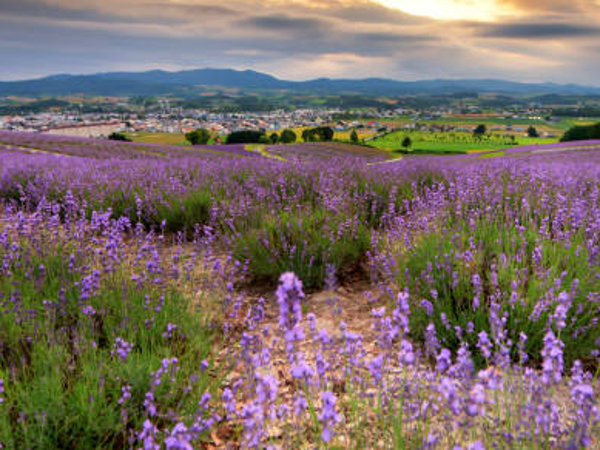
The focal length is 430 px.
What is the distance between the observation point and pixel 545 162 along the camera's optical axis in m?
10.4

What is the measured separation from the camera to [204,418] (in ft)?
7.46

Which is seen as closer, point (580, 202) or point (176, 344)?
point (176, 344)

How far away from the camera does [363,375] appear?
197cm

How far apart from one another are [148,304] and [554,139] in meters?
49.3

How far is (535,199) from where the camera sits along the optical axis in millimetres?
4960

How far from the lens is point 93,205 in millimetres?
6585

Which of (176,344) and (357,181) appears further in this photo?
(357,181)

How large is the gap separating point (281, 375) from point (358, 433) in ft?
3.56

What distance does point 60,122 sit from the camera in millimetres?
72909

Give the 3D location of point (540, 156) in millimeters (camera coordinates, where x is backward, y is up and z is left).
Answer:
(-15110, 2499, -8775)

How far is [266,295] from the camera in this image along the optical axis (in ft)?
14.9

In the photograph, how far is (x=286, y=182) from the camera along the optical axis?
290 inches

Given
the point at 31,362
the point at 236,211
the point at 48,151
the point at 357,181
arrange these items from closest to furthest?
the point at 31,362, the point at 236,211, the point at 357,181, the point at 48,151

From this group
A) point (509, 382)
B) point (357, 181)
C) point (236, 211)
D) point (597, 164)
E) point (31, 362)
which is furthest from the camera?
point (597, 164)

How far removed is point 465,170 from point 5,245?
6817mm

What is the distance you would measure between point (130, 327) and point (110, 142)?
24315 millimetres

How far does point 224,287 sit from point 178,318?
0.79 metres

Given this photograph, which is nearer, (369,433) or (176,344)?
(369,433)

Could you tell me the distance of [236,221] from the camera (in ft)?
17.7

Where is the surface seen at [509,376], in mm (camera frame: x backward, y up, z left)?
(-1981, -741, -1024)

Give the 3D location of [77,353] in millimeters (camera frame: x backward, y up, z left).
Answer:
(-2723, -780, 1319)

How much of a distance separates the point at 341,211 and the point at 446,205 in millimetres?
1269
